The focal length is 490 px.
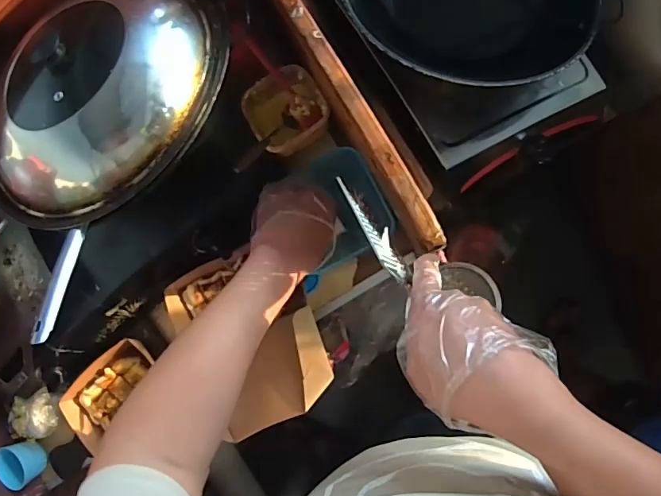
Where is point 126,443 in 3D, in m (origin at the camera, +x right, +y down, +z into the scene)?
(-0.165, 0.146, 0.339)

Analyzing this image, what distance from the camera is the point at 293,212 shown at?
0.509 meters

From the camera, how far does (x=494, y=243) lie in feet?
2.835

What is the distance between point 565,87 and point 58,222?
655mm

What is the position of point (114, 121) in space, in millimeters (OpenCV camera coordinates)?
(-237, -141, 486)

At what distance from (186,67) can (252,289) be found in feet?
0.805

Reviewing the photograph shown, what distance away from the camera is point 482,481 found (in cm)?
34.4

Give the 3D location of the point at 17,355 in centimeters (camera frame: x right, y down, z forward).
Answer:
(-45.1, 13.3, 58.1)

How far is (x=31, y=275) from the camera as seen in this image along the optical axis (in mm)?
571

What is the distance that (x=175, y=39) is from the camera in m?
0.483

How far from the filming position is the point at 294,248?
1.627 ft

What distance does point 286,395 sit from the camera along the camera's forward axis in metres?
0.547

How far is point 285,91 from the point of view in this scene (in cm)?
63.3

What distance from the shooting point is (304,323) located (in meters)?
0.602
